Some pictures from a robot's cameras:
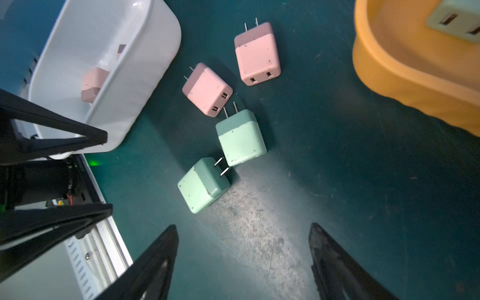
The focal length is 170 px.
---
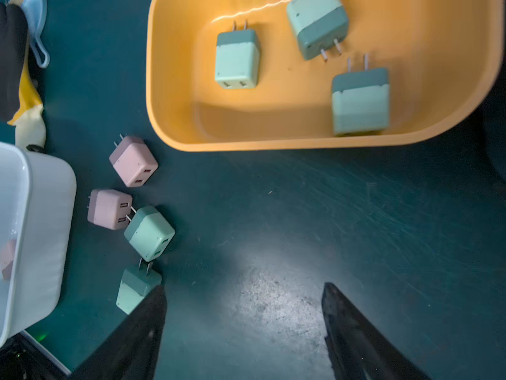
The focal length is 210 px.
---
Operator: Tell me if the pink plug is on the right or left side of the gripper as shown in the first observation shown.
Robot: Left
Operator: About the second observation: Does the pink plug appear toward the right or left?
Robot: Left
